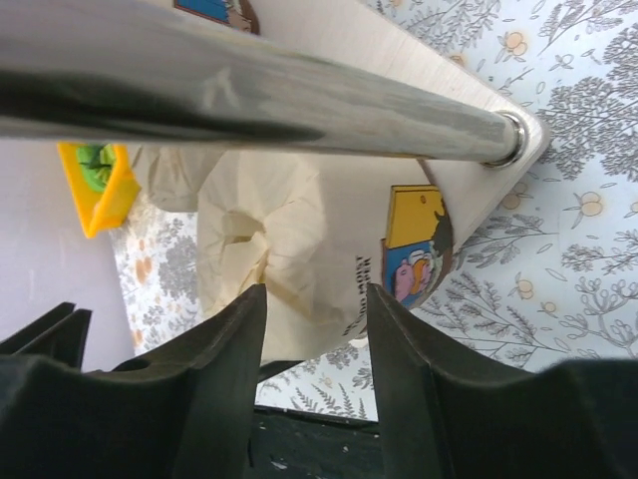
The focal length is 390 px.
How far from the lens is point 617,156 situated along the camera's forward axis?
0.228 meters

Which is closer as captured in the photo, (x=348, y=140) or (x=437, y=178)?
(x=348, y=140)

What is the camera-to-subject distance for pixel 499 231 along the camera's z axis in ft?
0.918

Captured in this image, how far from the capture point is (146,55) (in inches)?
2.54

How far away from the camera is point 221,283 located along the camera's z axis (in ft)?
0.654

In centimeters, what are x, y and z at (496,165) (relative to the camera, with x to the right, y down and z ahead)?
(9.7, -4.3, 21.2)

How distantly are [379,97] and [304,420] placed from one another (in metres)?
0.427

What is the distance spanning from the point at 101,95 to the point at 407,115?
89mm

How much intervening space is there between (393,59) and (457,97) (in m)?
0.052

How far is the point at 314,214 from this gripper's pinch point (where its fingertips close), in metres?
0.033

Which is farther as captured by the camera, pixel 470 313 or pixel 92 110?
pixel 470 313

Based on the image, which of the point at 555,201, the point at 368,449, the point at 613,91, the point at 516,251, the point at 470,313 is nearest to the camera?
the point at 613,91

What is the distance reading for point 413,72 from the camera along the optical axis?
0.790 feet

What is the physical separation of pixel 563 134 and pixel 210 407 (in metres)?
0.264

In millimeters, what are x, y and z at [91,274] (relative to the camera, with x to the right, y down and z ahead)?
(-477, 65, 811)

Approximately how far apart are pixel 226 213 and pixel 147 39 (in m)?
0.134

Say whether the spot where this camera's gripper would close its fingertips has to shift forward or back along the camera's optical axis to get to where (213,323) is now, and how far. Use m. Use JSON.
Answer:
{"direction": "back", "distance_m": 0.047}

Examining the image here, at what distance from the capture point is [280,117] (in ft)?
0.296

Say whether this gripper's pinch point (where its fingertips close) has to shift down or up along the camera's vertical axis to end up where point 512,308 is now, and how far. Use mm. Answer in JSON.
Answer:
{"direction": "down", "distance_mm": 28}

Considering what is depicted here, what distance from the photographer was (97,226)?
0.706 metres

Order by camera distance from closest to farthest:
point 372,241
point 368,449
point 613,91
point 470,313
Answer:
point 372,241 < point 613,91 < point 470,313 < point 368,449

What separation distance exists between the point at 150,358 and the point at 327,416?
0.390 metres

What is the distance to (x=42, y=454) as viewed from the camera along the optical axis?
3.5cm

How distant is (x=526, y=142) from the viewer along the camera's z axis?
20.2 cm

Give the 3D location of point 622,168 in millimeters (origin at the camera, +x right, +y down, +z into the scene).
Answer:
(178, -44, 227)

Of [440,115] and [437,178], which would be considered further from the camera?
[437,178]

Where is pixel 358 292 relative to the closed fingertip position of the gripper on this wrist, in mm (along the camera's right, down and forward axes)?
(19, 3, 30)
